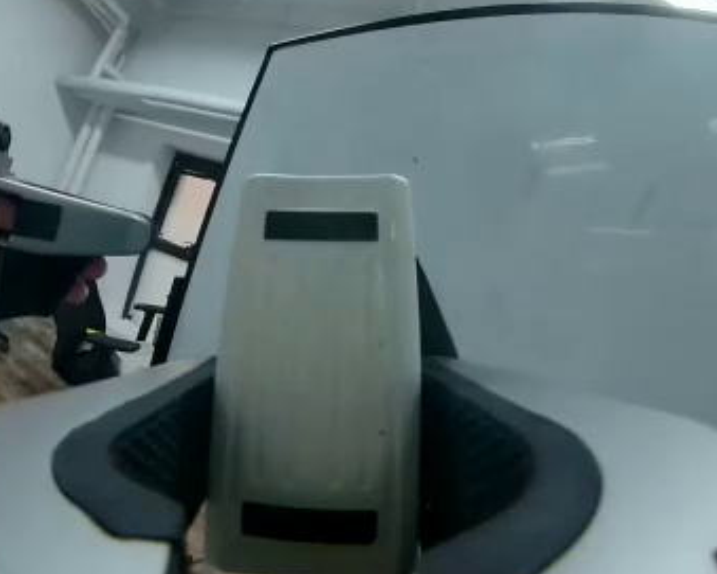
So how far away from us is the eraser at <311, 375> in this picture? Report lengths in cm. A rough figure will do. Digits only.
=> 8
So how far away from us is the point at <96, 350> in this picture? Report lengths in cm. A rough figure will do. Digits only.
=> 121
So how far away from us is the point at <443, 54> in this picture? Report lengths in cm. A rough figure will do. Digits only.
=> 39
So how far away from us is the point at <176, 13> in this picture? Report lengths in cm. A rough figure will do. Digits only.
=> 200
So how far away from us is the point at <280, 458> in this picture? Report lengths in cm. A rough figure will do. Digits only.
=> 8
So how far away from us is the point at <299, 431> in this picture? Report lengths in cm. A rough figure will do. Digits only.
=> 8
